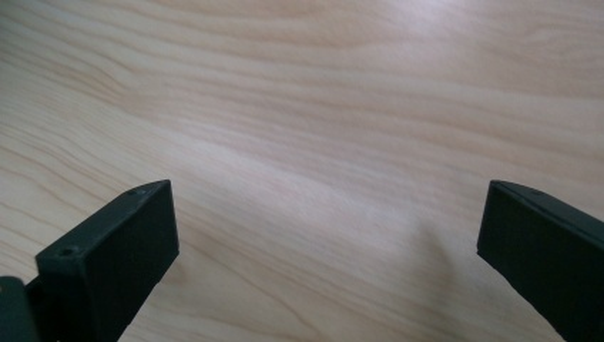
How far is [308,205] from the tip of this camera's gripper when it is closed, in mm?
9

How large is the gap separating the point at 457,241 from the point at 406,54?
8.3 cm

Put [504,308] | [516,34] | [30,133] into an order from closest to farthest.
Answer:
[504,308]
[30,133]
[516,34]

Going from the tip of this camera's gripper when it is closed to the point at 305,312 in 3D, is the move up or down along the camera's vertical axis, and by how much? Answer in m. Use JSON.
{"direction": "down", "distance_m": 0.040}

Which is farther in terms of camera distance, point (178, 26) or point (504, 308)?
point (178, 26)

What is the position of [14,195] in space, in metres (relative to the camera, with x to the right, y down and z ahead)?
(-0.106, 0.009, 0.114)

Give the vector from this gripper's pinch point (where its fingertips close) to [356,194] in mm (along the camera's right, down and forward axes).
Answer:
(12, 2, 3)

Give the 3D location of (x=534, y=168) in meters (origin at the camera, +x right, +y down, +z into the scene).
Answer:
(0.091, -0.001, 0.120)

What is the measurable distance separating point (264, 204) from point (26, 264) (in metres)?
0.08

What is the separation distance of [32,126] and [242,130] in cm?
8.5

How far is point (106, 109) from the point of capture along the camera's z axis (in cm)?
12.7

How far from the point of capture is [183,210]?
4.45 inches

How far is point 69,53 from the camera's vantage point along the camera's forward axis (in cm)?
13.7

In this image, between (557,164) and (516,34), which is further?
(516,34)

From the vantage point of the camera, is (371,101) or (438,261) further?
(371,101)

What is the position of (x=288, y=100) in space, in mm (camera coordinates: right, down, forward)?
(-5, -29, 130)

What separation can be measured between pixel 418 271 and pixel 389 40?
10.1 centimetres

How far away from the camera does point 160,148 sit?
12.1 cm

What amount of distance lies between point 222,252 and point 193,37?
9.8cm

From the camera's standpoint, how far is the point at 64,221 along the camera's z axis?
111 mm

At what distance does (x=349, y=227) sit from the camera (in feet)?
0.37

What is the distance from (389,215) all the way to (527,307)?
0.05 metres

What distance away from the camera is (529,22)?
0.15m

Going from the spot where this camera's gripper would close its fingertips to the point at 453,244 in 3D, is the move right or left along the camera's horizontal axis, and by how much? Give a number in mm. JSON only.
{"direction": "right", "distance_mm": 46}

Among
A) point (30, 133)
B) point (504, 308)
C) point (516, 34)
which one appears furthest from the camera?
point (516, 34)

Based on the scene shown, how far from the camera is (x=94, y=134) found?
4.85 inches

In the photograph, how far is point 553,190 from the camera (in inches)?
4.61
